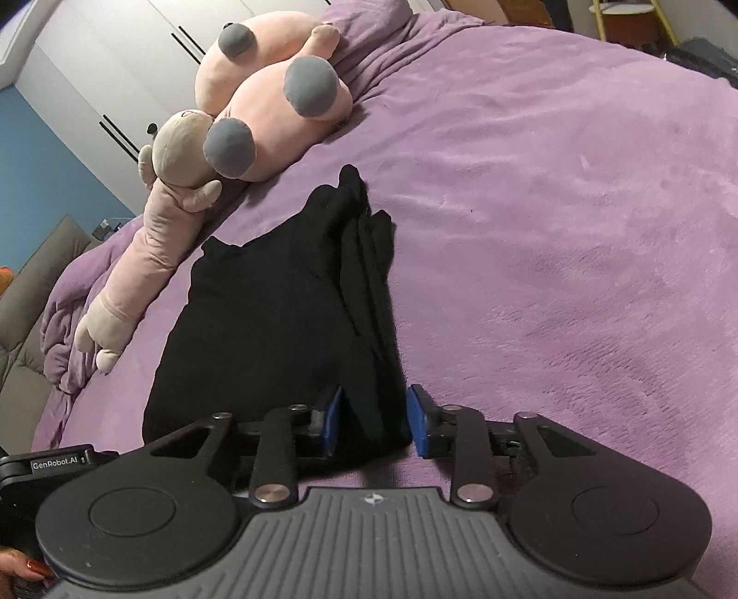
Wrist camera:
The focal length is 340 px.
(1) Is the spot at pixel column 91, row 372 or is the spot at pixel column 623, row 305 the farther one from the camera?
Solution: Of the pair the spot at pixel column 91, row 372 and the spot at pixel column 623, row 305, the one farther out is the spot at pixel column 91, row 372.
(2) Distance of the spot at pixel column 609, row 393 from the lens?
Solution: From where the picture was taken, the spot at pixel column 609, row 393 is about 10.4 centimeters away.
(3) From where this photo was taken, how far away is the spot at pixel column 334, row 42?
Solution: The distance between the camera and the spot at pixel column 334, row 42 comes out to 49.0 centimeters.
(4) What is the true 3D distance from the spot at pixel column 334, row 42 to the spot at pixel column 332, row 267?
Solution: The straight-line distance between the spot at pixel column 334, row 42 and the spot at pixel column 332, row 267 is 54.5 centimeters.
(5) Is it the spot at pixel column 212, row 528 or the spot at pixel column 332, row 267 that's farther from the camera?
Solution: Of the spot at pixel column 212, row 528 and the spot at pixel column 332, row 267, the one farther from the camera is the spot at pixel column 332, row 267.
